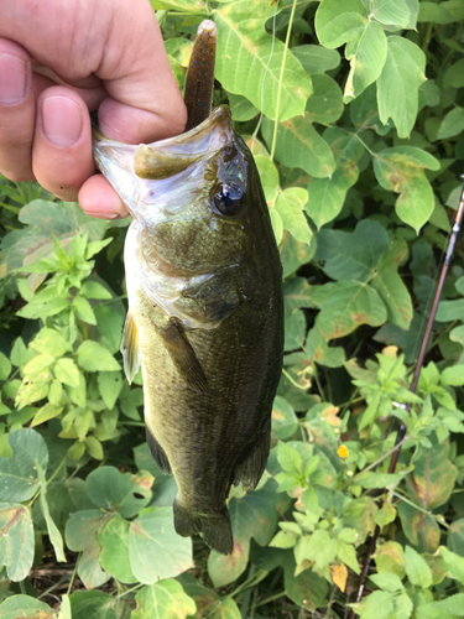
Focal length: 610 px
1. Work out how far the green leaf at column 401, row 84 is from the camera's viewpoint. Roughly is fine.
54 cm
